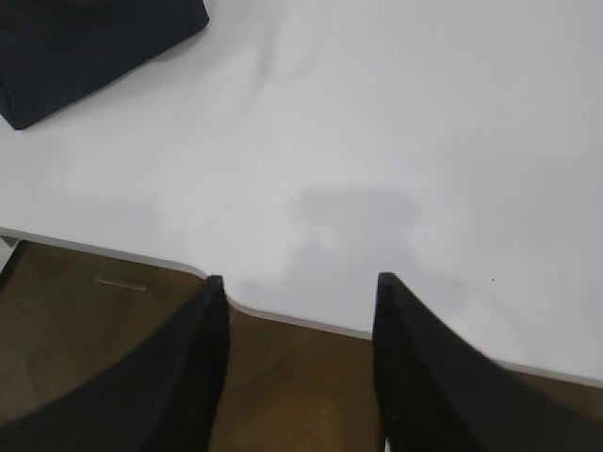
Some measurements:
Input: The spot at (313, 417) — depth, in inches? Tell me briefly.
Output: Depth: 40.5in.
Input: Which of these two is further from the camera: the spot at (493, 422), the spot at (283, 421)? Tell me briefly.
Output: The spot at (283, 421), it's more distant.
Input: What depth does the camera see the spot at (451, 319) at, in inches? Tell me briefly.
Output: Looks like 13.9in.
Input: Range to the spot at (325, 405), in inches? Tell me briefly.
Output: Roughly 41.1in from the viewpoint.
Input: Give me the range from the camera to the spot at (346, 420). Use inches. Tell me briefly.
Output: The camera is 40.6in from the spot at (346, 420).
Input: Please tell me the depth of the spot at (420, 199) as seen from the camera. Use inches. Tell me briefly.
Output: Estimated at 16.2in.
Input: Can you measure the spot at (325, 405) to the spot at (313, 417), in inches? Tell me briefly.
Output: 1.5in or so.
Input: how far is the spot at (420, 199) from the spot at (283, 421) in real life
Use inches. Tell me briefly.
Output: Roughly 31.1in in a straight line.
